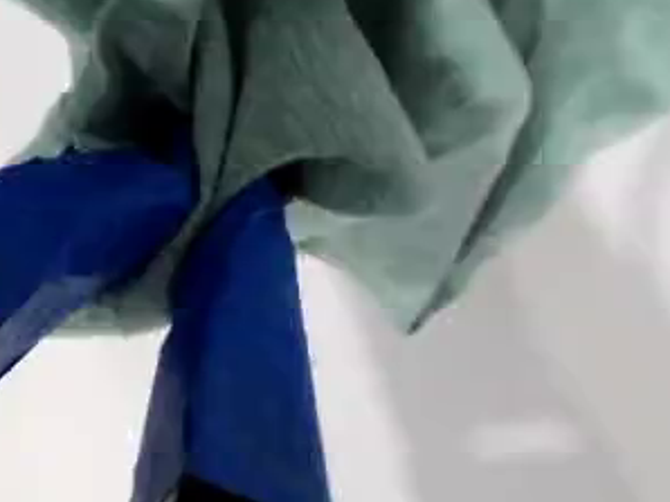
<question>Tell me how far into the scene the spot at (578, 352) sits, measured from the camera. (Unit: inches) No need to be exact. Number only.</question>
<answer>9</answer>
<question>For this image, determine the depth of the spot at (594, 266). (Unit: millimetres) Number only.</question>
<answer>222</answer>
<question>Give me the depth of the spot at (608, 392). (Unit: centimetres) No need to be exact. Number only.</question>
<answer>23</answer>
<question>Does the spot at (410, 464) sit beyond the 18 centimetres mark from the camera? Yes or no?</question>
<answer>Yes</answer>
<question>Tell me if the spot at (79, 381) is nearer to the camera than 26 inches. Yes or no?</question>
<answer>Yes</answer>
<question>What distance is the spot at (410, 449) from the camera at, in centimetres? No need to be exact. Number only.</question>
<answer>26</answer>
